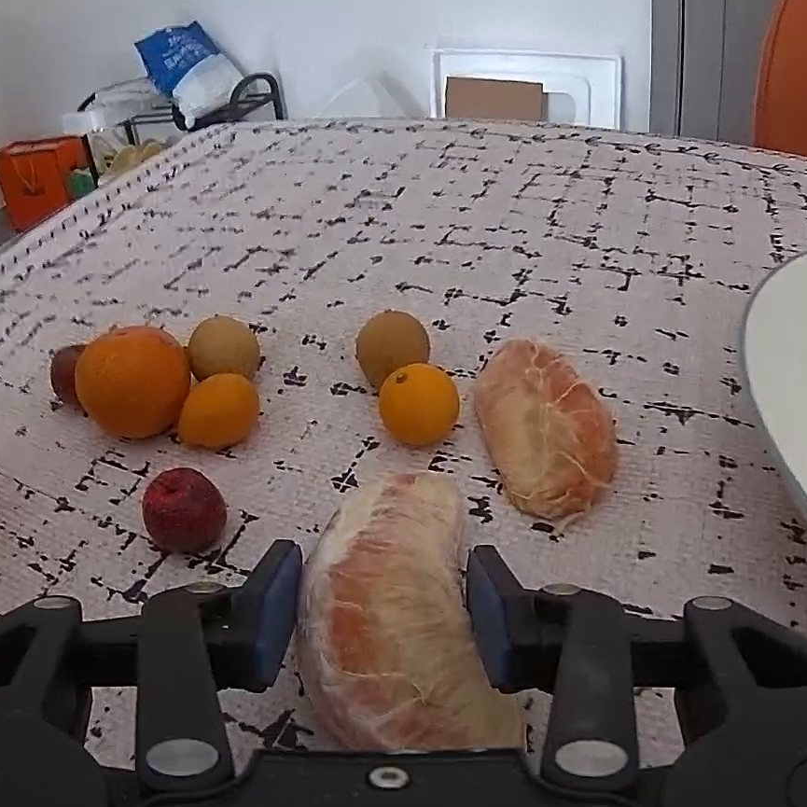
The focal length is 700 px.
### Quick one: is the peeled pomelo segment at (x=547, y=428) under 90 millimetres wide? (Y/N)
Y.

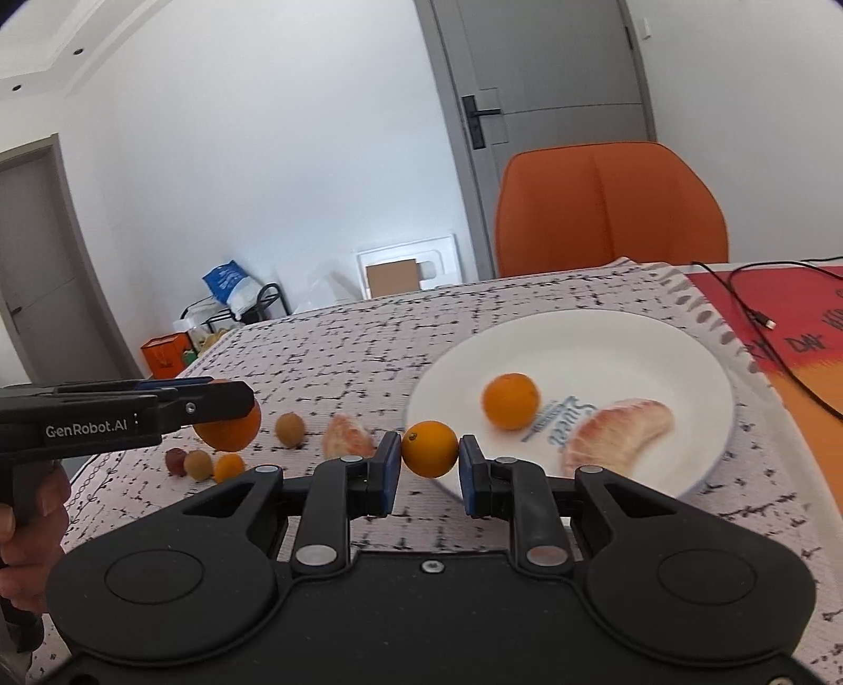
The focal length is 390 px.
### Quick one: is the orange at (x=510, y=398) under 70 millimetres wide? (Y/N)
Y.

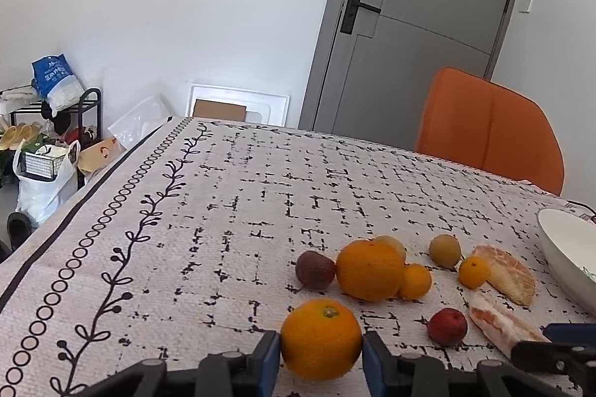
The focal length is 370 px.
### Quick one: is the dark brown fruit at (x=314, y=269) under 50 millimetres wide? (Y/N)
Y.

